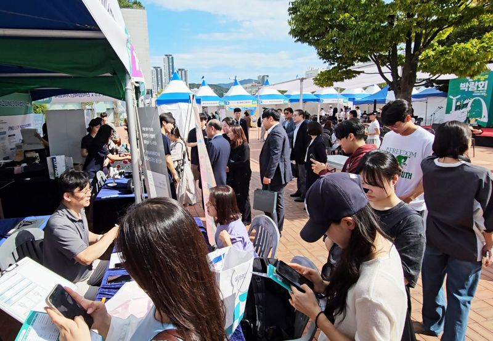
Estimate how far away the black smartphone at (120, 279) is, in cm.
225.4
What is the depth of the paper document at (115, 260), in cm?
249.6
